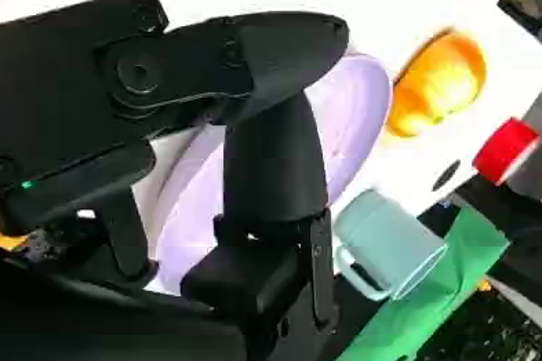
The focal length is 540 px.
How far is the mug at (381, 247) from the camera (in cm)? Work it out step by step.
Actual span ≈ 9.1 cm
Endpoints: (351, 283), (409, 214)
Span in pixels = √((409 - 351)² + (283 - 214)²) = 90 px
Distance = focal length × actual span / span in pixels = 540 × 9.1 / 90 = 54.6 cm
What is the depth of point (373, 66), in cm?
32.6
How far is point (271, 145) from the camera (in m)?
0.113
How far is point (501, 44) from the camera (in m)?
0.528
